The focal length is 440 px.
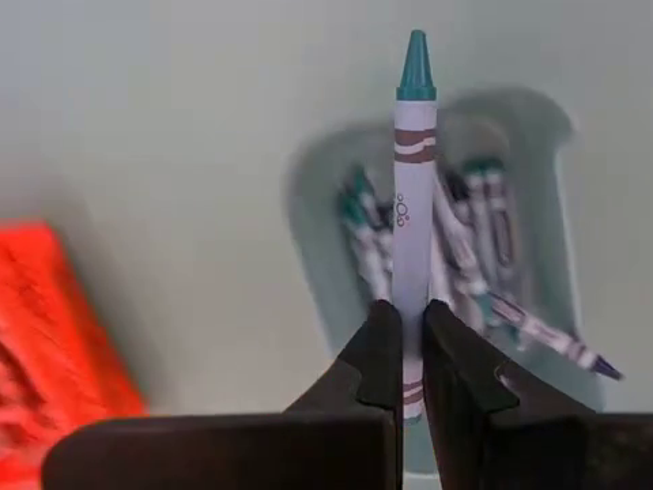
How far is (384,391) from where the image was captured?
2.50 inches

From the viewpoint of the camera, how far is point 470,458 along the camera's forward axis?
0.064m

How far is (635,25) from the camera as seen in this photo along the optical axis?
0.588 feet

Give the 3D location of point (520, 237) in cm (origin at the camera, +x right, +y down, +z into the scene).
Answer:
(9.5, -0.4, 20.7)

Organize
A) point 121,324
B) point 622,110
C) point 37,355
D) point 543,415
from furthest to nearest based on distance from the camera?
1. point 121,324
2. point 37,355
3. point 622,110
4. point 543,415

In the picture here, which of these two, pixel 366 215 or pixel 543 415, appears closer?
pixel 543 415

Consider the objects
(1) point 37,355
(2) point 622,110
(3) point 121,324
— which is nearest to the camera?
(2) point 622,110

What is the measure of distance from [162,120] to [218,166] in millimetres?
34

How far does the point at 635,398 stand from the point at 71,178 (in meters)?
0.331

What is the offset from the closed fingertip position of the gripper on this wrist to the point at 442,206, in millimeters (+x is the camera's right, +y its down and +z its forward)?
(32, -38, 89)

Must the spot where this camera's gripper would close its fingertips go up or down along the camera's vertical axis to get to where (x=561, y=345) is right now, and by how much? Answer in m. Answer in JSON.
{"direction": "down", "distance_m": 0.024}

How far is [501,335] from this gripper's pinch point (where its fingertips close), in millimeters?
127

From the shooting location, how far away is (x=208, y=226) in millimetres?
237

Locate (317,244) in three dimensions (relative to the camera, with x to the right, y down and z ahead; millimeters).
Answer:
(-4, 0, 232)

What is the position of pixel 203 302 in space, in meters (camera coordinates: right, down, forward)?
(-0.068, 0.032, 0.252)

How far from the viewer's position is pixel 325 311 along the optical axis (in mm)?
244

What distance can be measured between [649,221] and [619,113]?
0.057 meters

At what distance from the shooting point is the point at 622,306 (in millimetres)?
219

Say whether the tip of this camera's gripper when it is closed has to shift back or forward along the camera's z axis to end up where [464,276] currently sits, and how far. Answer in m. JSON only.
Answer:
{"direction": "forward", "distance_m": 0.096}

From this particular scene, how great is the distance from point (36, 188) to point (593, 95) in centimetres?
28.0

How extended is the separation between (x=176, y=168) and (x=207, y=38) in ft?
0.208

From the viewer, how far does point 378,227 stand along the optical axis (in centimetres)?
21.0

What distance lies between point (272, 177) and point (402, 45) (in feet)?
0.286

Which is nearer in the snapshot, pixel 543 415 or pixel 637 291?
pixel 543 415

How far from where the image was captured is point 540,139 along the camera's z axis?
0.200m

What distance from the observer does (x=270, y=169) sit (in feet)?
0.731

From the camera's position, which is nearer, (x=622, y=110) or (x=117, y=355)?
(x=622, y=110)
